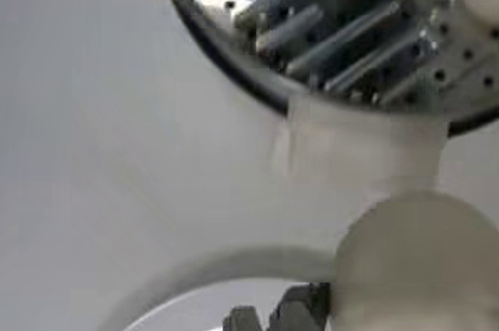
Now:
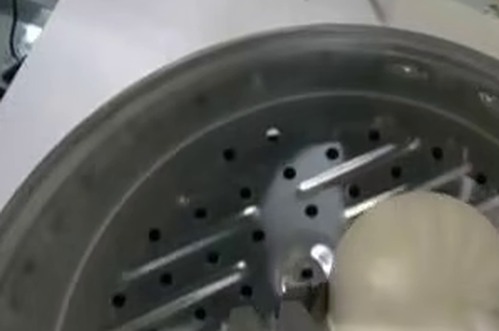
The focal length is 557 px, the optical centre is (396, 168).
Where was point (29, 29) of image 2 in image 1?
out of view
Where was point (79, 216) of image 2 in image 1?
out of view
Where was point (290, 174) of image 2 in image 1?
out of view
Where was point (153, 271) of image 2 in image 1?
out of view
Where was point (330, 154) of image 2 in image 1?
out of view
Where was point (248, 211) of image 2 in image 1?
out of view
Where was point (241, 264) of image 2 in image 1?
out of view
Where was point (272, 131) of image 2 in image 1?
out of view
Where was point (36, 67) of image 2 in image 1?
out of view
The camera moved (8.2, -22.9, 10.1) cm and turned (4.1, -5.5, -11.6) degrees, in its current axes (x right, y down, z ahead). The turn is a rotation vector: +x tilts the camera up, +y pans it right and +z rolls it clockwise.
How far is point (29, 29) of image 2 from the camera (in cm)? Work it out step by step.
In image 1: out of view, so can't triangulate
Estimated depth: about 102.3 cm
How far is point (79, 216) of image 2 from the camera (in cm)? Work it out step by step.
In image 1: out of view, so can't triangulate
Estimated depth: about 24.0 cm
